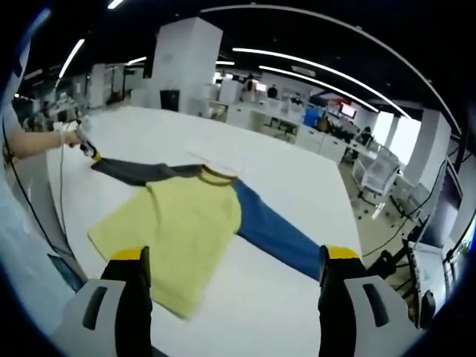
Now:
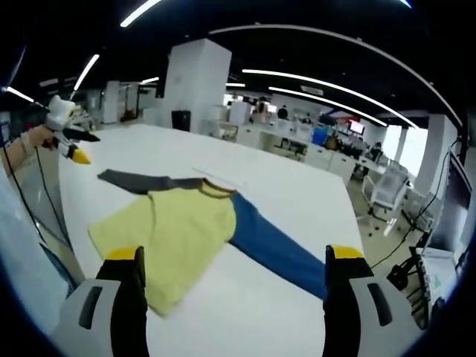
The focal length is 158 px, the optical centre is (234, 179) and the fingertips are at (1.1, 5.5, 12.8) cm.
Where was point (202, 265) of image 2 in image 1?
[213, 260]
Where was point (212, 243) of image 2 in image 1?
[220, 235]
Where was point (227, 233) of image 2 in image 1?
[234, 223]
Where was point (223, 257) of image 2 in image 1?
[233, 250]
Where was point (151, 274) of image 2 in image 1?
[158, 273]
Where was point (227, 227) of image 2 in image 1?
[234, 218]
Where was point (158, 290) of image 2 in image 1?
[172, 289]
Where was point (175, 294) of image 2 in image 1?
[196, 294]
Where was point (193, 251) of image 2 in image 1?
[201, 245]
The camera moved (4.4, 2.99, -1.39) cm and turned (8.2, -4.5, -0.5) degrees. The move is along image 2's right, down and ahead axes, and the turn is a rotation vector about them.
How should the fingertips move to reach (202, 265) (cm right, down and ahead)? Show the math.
Same point in image 1: (213, 260)
Lens distortion: too large to triangulate
Estimated depth ≈ 26.5 cm
Right of the camera ≈ -6.1 cm
Down from the camera ≈ 16.5 cm
Offset = (right, down, depth) − fingertips = (-6.1, 16.5, 26.5) − (1.1, 5.5, 12.8) = (-7.2, 11.0, 13.7) cm
Between the fingers? no
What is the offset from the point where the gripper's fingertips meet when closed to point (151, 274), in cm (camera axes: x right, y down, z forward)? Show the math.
Same point in image 1: (158, 273)
Lens distortion: large, but it has little effect on this depth
Corrected for the turn = (158, 273) rotated by (-8.2, 4.5, 0.5) degrees = (165, 302)
Disparity in y = 302 − 274 = 28 px
Pixels from centre = 302 − 179 = 123 px
Depth = (focal length × move down − pixels from centre × move ahead) / disparity = (158 × 2.99 − 123 × (-1.39)) / 28 = (472.42 − (-170.97)) / 28 = 643.39 / 28 = 23.0 cm
Right of the camera ≈ -15.9 cm
Down from the camera ≈ 18.0 cm
Offset = (right, down, depth) − fingertips = (-15.9, 18.0, 23.0) − (1.1, 5.5, 12.8) = (-17.0, 12.5, 10.2) cm
Between the fingers? no
